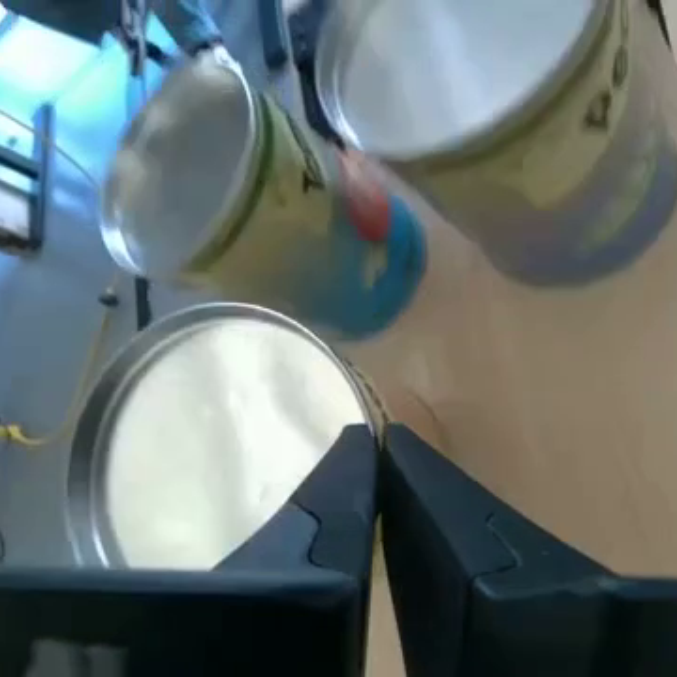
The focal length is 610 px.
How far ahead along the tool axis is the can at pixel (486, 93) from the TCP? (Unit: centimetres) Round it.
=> 3 cm
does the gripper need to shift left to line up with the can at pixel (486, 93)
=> Nope
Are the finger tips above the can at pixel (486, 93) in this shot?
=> Nope
